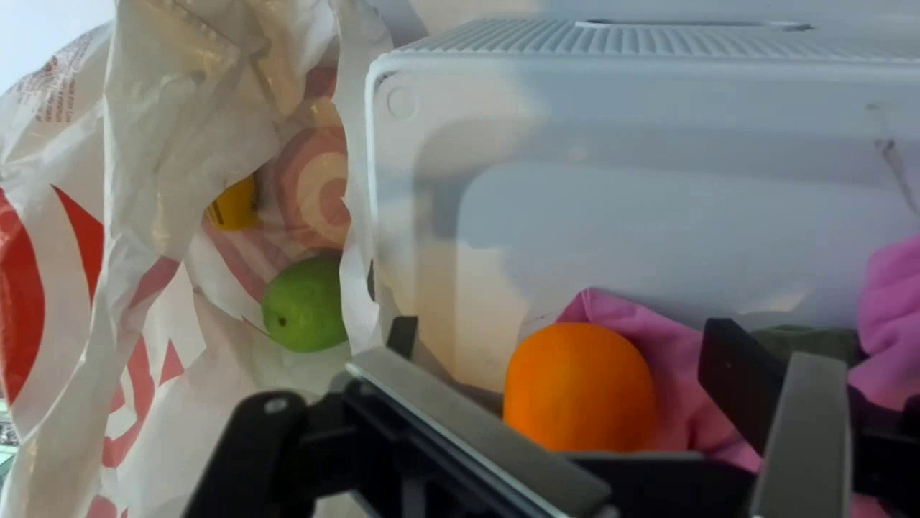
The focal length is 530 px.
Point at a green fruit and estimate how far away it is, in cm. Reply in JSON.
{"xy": [305, 304], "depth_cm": 39.7}
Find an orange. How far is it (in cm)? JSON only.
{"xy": [578, 389], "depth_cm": 20.0}
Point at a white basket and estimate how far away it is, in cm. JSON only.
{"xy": [610, 216], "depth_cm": 22.4}
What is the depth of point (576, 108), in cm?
19.8
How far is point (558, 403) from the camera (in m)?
0.200
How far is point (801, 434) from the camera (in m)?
0.092
